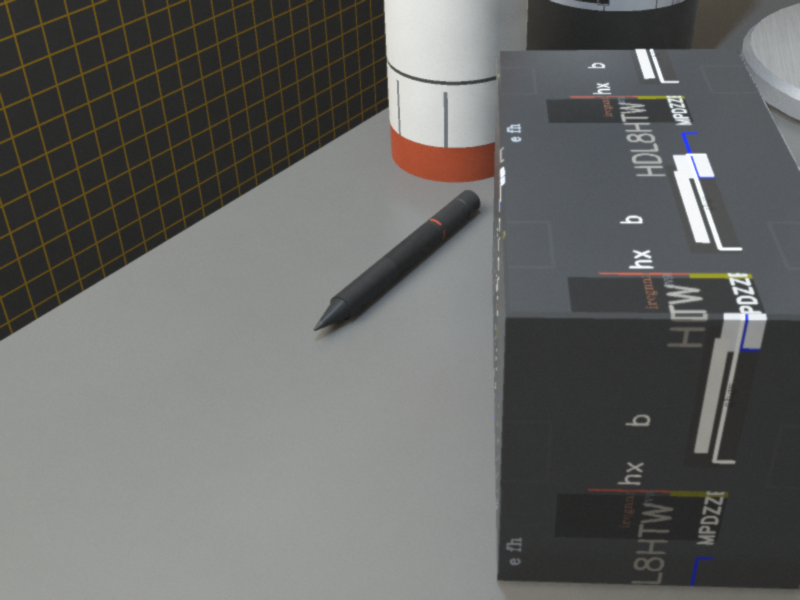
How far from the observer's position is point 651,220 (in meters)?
0.217

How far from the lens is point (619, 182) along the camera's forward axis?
9.09 inches

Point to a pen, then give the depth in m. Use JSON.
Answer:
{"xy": [399, 259], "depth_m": 0.337}

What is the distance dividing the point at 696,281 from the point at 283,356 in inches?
5.77

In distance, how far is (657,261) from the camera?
0.672 feet

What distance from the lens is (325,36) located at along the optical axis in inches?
36.86

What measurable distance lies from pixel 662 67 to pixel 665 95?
18 mm

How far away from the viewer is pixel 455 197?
383 millimetres

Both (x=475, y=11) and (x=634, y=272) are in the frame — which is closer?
(x=634, y=272)

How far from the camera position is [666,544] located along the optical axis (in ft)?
0.745

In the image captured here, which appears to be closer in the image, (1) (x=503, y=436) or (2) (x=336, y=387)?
(1) (x=503, y=436)

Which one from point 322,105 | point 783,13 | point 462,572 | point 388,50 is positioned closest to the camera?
point 462,572

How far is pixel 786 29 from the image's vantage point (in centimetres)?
46.8

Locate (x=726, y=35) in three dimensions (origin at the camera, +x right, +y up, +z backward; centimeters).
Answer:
(16.1, 13.0, -50.1)

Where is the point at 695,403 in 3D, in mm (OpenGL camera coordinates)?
(59, -21, -202)

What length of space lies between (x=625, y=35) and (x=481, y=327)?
178mm

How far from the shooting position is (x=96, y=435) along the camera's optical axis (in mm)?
284

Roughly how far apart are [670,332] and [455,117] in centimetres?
20.0
